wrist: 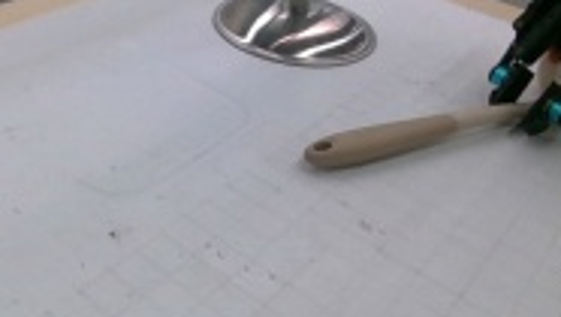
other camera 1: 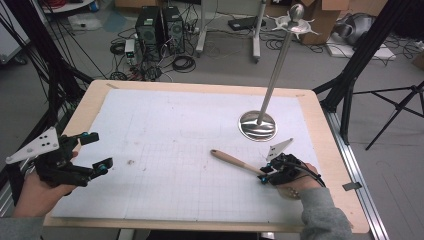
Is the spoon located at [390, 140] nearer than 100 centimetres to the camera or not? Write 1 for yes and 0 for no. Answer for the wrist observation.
1

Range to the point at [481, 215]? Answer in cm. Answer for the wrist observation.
about 42.9 centimetres

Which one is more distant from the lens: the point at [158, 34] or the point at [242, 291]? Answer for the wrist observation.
the point at [158, 34]

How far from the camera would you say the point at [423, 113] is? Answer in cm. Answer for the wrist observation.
about 52.2 centimetres

